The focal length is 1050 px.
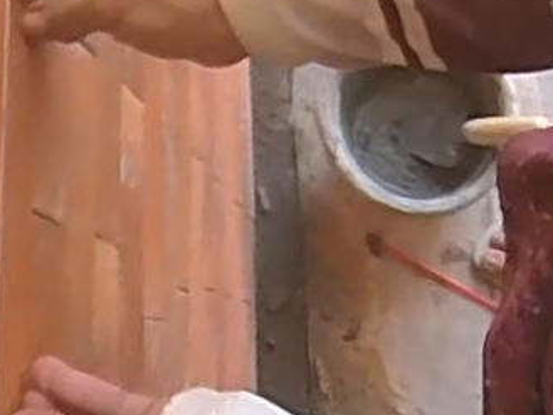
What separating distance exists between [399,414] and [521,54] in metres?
0.97

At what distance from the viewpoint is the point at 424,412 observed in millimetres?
1376

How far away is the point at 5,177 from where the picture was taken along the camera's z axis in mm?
561

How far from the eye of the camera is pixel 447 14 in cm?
46.1

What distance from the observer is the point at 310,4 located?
0.49m

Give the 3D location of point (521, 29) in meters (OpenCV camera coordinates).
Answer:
(0.109, -0.079, 0.453)

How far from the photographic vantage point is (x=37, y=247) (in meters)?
0.59

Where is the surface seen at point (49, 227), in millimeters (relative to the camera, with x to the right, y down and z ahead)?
(-126, 10, 611)

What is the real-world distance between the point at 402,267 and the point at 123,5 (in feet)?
3.12

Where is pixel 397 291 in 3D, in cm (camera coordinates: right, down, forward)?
(16.4, 11.3, 141.8)

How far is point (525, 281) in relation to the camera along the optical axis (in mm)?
535

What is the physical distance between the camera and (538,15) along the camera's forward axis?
0.44 meters

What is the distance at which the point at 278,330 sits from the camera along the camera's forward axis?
1.42 metres

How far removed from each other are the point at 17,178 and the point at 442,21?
243mm

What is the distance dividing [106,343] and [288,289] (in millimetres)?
710

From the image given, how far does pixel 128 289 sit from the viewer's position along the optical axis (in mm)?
778
